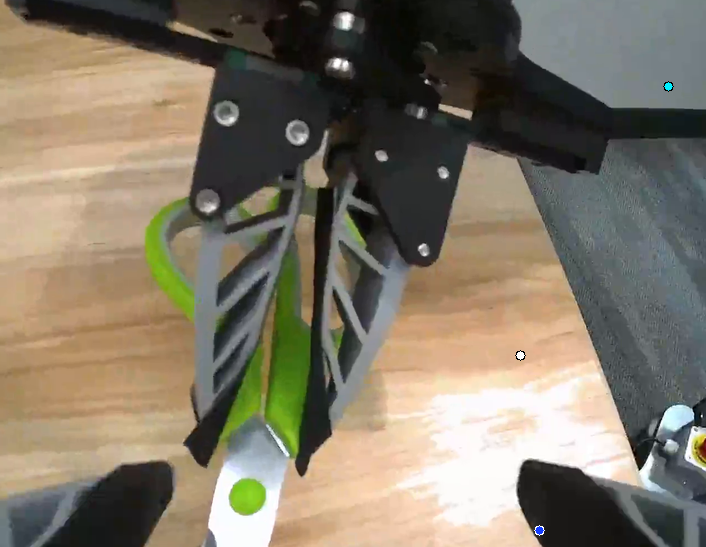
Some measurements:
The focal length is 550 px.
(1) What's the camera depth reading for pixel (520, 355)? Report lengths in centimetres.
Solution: 24.4
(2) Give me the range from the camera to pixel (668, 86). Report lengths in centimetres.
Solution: 149.5
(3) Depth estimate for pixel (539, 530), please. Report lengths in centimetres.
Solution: 10.1
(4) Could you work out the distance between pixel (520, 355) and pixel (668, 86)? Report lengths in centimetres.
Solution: 160.6
